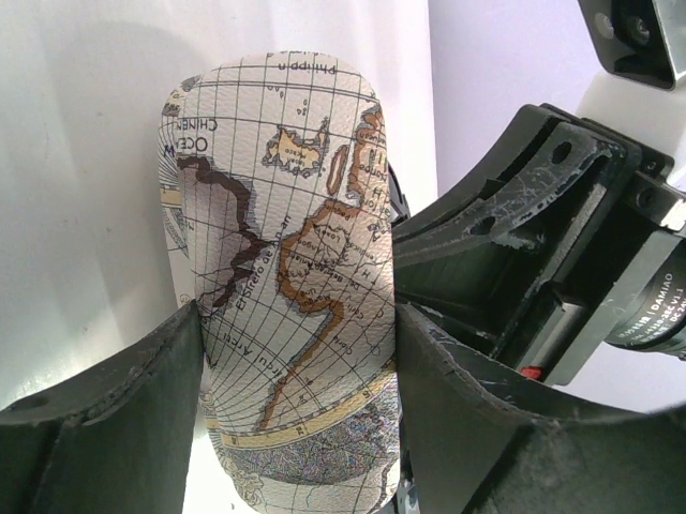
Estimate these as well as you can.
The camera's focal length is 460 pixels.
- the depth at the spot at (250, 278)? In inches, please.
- around 5.0 inches
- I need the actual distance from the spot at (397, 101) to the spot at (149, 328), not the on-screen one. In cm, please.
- around 40.3 centimetres
